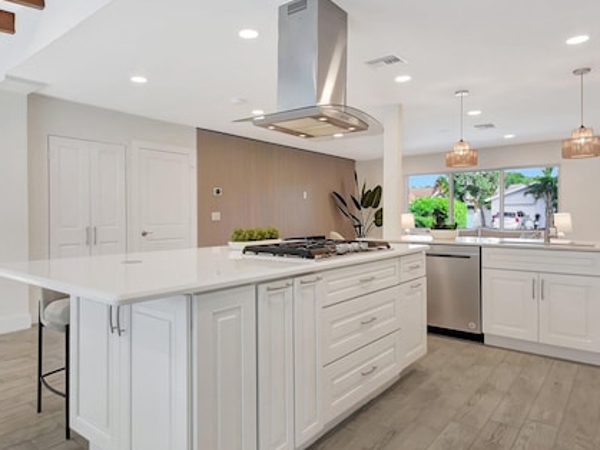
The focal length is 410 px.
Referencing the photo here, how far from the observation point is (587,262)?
3.23m

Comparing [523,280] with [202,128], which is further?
[202,128]

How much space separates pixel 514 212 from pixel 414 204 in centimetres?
187

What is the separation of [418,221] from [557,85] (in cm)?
492

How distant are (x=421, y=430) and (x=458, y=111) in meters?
3.88

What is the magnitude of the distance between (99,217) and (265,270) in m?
3.50

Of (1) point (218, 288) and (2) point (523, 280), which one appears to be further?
(2) point (523, 280)

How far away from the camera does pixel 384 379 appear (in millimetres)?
2555

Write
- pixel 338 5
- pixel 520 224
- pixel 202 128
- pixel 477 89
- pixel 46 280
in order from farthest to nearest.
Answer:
pixel 520 224 > pixel 202 128 > pixel 477 89 > pixel 338 5 > pixel 46 280

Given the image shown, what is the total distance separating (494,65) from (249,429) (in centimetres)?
330

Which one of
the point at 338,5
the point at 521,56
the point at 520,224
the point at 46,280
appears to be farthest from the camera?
the point at 520,224

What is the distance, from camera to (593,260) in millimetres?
3207

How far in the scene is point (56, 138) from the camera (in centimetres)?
421

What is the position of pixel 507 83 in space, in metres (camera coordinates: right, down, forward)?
(1.93, -1.32, 3.97)

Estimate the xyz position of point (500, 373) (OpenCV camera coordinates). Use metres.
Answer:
(1.43, 1.07, 3.06)

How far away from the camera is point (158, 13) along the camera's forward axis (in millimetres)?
2398

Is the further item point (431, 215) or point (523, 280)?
point (431, 215)

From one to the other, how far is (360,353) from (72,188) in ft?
11.8

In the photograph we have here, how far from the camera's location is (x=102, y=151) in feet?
15.0

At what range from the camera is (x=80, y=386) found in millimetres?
1894

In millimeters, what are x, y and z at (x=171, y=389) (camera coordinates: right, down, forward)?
(-467, 590, 1469)

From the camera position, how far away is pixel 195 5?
2317mm

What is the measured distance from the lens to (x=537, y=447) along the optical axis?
210cm
